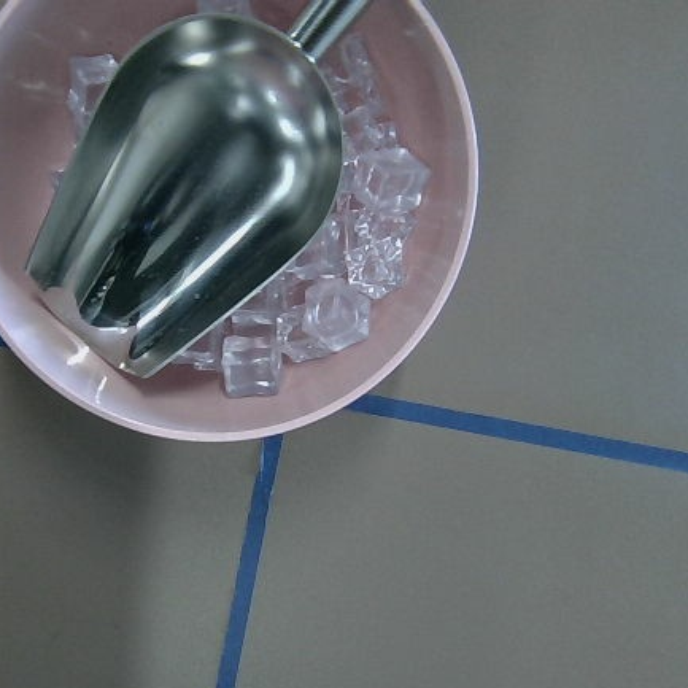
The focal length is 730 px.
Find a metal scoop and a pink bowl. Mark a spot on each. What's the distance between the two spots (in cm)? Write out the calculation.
Metal scoop: pixel (200, 181), depth ≈ 27.9 cm
Pink bowl: pixel (10, 139), depth ≈ 31.0 cm
Difference across the image ≈ 8.7 cm
Depth difference = 31.0 - 27.9 = 3.1 cm
Total distance = √(difference across the image² + depth difference²) = √(8.7² + 3.1²) = 9.2 cm
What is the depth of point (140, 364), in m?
0.316
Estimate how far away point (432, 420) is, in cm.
37.9
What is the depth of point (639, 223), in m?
0.370
